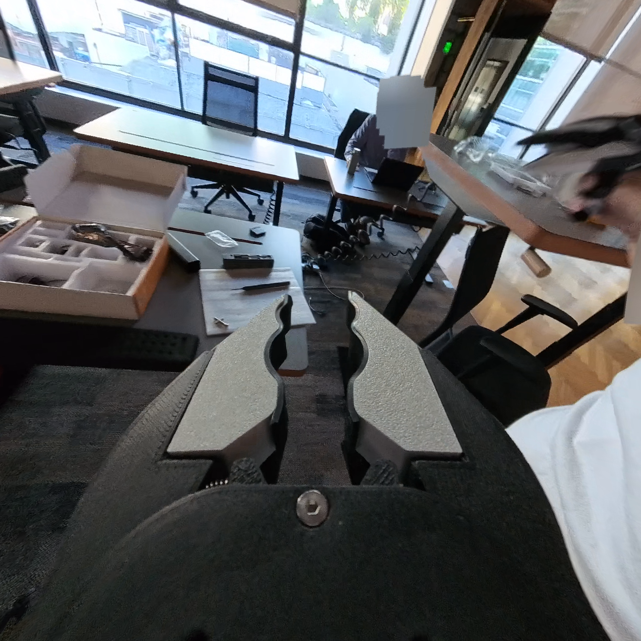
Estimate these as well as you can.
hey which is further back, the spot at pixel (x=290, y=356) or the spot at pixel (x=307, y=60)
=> the spot at pixel (x=307, y=60)
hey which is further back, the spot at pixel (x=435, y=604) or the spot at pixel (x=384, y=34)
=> the spot at pixel (x=384, y=34)
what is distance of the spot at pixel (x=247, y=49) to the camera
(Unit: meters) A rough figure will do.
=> 2.9 meters
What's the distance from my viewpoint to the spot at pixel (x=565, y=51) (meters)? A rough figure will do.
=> 3.1 meters
